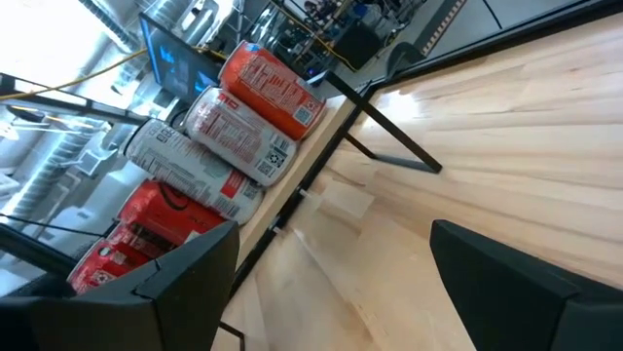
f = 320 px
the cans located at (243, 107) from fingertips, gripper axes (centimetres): left: 8; up: 0; forward: 26
